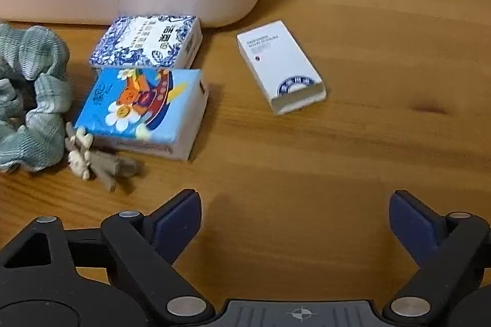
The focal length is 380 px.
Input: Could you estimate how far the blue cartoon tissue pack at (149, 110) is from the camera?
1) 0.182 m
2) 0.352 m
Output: 1) 0.182 m
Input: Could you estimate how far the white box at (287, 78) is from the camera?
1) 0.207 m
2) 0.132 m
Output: 1) 0.207 m
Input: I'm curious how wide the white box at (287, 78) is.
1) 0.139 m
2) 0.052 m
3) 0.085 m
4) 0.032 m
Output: 4) 0.032 m
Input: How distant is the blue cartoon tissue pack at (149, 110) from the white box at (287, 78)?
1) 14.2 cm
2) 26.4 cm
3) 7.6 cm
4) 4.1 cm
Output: 3) 7.6 cm
